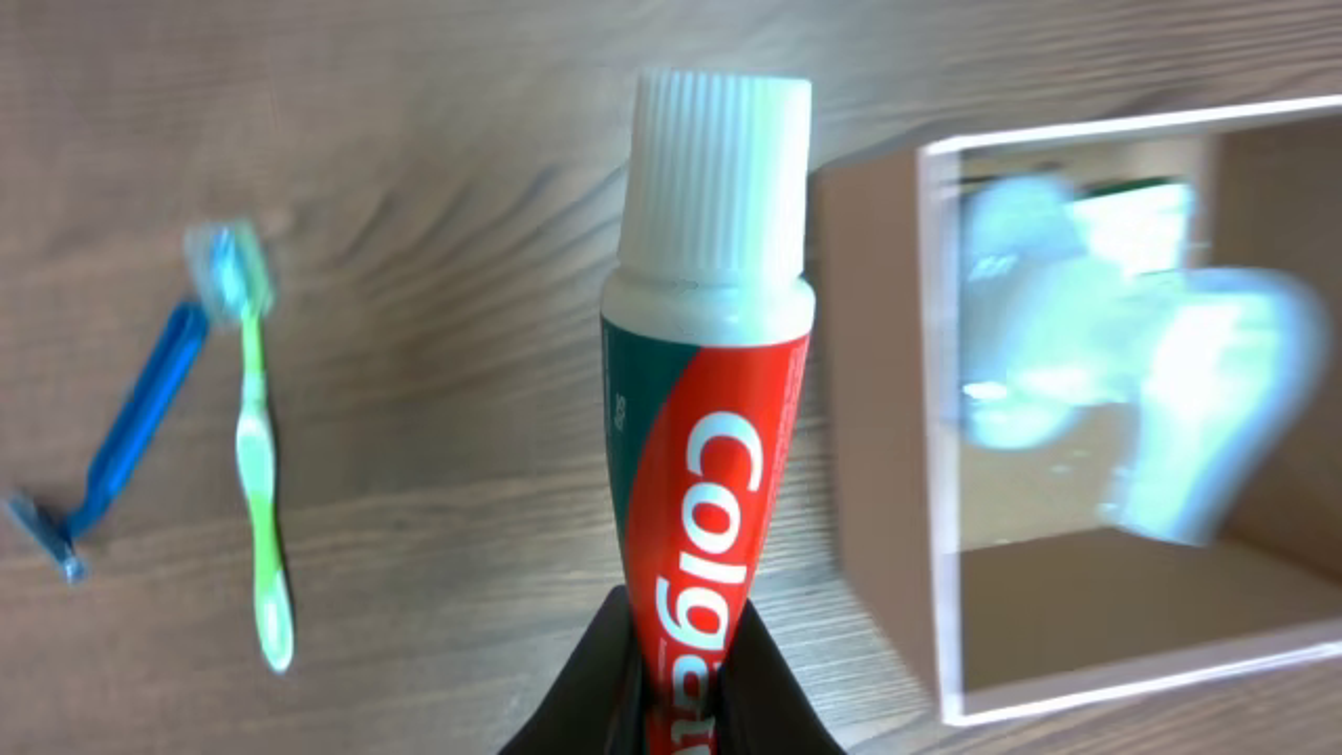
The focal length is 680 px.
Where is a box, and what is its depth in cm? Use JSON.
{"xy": [1045, 611], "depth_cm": 27.4}
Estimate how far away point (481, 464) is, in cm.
29.1
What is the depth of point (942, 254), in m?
0.190
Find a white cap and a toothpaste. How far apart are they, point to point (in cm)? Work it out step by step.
White cap: pixel (716, 200), depth ≈ 6.2 cm
Toothpaste: pixel (705, 296), depth ≈ 6.3 cm
Difference in the image plane ≈ 0.9 cm
Depth difference = 6.3 - 6.2 = 0.1 cm
Straight-line distance = √(difference in the image plane² + depth difference²) = √(0.9² + 0.1²) = 0.9 cm
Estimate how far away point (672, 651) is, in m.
0.074
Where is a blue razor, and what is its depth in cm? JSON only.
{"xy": [53, 531], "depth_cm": 27.4}
